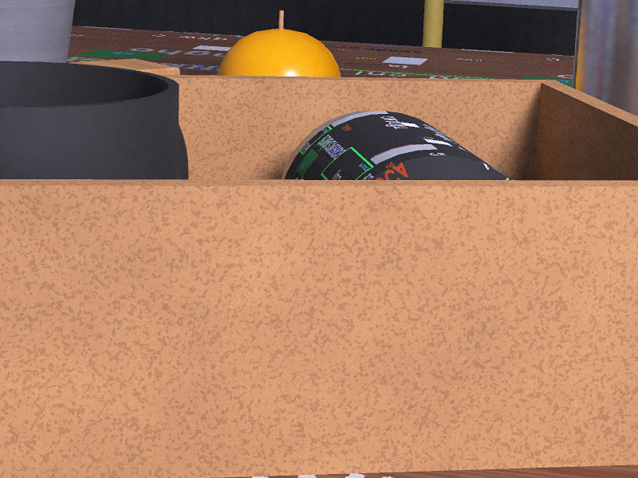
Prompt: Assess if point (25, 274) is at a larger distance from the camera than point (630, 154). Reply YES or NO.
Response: NO

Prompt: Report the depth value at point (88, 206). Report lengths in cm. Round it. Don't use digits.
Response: thirty-nine centimetres

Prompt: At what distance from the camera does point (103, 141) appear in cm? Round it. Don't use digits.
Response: forty-two centimetres

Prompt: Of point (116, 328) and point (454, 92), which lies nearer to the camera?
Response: point (116, 328)

